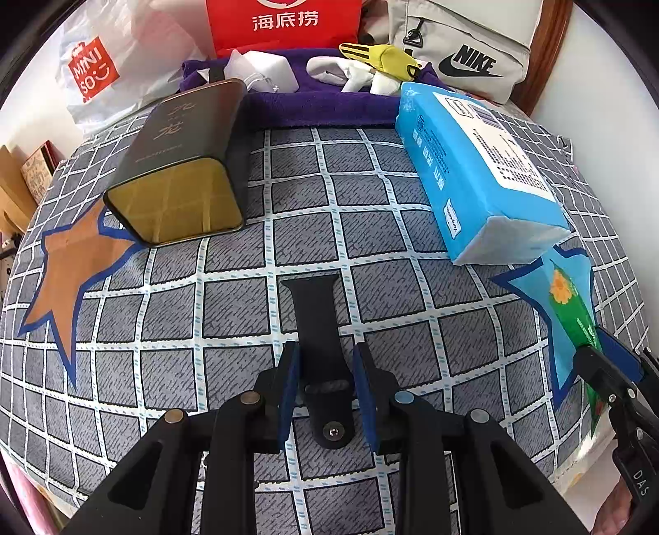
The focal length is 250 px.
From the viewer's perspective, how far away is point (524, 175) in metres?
0.115

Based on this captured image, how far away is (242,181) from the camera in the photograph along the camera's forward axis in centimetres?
14.5

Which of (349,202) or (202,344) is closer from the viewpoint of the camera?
(202,344)

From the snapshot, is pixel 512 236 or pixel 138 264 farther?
pixel 138 264

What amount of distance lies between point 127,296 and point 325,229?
139 millimetres

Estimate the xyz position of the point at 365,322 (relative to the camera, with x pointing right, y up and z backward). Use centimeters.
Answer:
(2.1, -1.9, -13.2)

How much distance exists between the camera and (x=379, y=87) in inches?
7.47

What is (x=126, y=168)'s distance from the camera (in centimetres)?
9.6

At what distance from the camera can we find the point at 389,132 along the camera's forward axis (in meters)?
0.206

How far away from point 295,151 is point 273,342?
15.1 cm

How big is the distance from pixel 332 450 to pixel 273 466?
0.030 m

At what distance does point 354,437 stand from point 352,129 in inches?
9.41

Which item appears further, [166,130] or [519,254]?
[519,254]

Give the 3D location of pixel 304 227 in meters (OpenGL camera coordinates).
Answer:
(-0.013, 0.036, -0.154)

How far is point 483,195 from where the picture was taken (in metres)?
0.105

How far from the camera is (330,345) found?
126 mm

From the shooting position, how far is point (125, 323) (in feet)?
0.399

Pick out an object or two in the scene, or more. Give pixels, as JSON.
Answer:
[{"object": "Miniso plastic bag", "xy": [95, 70]}]
